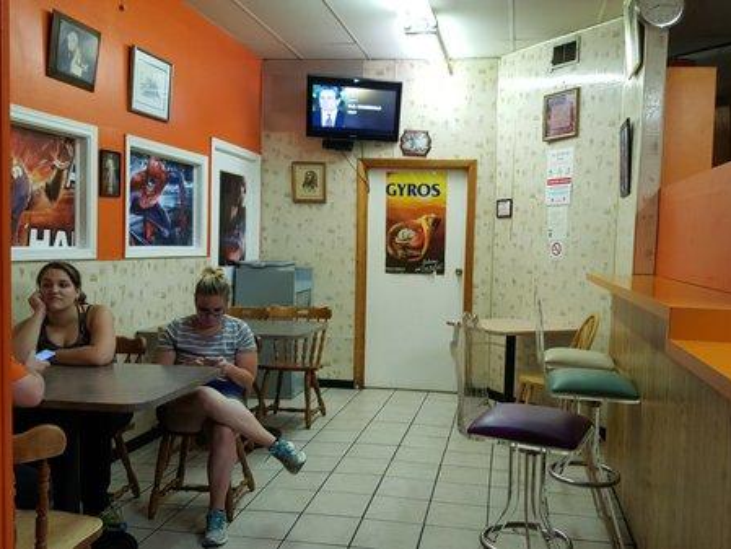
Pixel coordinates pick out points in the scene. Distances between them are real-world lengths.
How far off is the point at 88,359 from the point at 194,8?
9.04 feet

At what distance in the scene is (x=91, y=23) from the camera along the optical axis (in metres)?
3.60

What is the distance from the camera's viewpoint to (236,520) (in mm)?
3174

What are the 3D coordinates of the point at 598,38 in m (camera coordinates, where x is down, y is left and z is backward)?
(-1.64, -1.62, -4.76)

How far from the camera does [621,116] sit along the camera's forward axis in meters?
4.61

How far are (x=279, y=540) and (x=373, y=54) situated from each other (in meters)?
3.99

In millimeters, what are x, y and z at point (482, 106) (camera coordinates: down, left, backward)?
(-1376, -963, -5658)

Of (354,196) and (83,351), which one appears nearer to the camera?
(83,351)

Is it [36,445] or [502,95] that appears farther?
[502,95]

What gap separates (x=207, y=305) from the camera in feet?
10.8

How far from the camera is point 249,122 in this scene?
18.9 ft

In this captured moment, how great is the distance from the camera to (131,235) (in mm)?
4131

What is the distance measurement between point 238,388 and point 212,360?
0.60 ft

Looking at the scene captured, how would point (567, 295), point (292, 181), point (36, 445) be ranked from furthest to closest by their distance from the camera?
1. point (292, 181)
2. point (567, 295)
3. point (36, 445)

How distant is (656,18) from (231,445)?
2.96 metres

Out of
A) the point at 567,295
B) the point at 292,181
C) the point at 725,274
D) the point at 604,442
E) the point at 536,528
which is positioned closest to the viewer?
the point at 725,274

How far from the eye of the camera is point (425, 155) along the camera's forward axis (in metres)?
5.75

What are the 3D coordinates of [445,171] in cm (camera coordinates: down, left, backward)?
(-86, -67, -578)

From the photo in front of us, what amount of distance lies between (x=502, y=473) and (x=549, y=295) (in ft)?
5.74

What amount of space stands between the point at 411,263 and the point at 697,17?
2797 millimetres

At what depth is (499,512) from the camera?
3.30 meters

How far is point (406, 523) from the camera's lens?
125 inches

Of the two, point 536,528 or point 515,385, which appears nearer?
point 536,528
